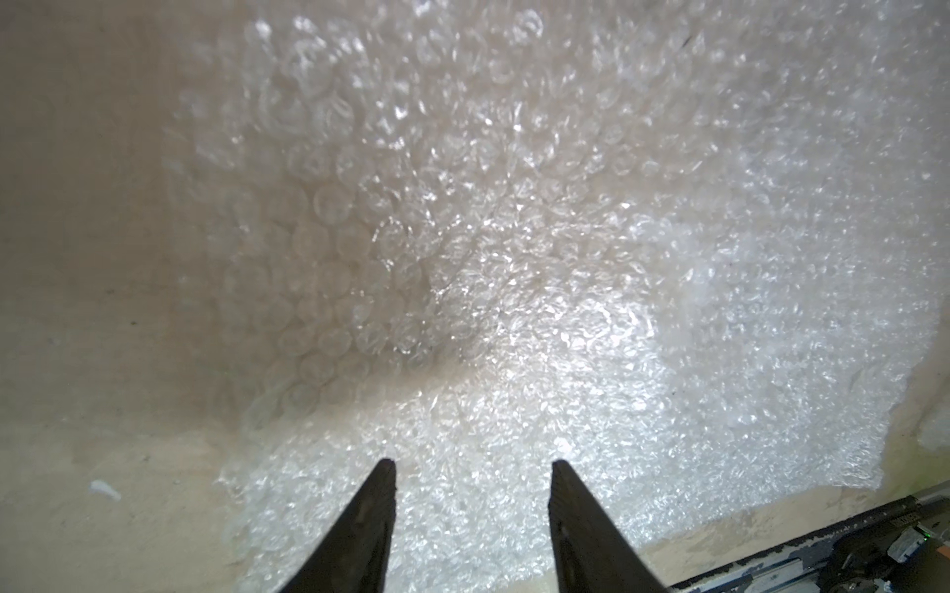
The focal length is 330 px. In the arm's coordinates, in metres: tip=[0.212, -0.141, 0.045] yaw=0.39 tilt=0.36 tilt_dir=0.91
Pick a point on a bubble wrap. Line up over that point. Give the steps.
Bubble wrap: pixel (542, 231)
Going straight down, the gripper lands at: (444, 406)
Error right in the picture ≈ 0.036 m
Error up in the picture ≈ 0.061 m
Picture right, in the arm's axes = (cos(yaw), sin(yaw)) = (cos(0.39), sin(0.39)) = (0.925, 0.380)
Picture up, in the arm's axes = (-sin(yaw), cos(yaw)) = (-0.380, 0.925)
Move = error right * picture right + error up * picture up = 0.036 * (0.925, 0.380) + 0.061 * (-0.380, 0.925) = (0.010, 0.070) m
Target = tip + move = (0.212, -0.141) + (0.010, 0.070) = (0.222, -0.071) m
Distance to move = sqrt(0.010^2 + 0.070^2) = 0.071 m
Lined up before the move (within 0.02 m)? 0.071 >= 0.02, so no
